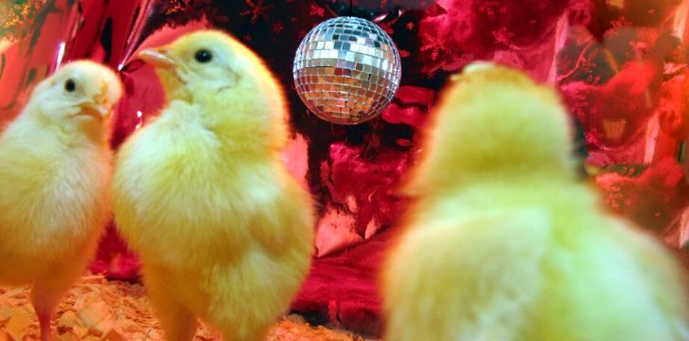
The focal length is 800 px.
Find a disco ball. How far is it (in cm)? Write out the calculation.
Pixel: (346, 70)
Edge pixels: (313, 113), (379, 27)
Size in the image = sqrt((379 - 313)^2 + (113 - 27)^2) = 108 px
Physical size: about 5.4 cm
Depth = focal length * physical size / size in the image = 800 * 5.4 / 108 = 40.0 cm
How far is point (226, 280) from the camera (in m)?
0.325
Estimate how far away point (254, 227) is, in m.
0.325
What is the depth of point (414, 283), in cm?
26.6
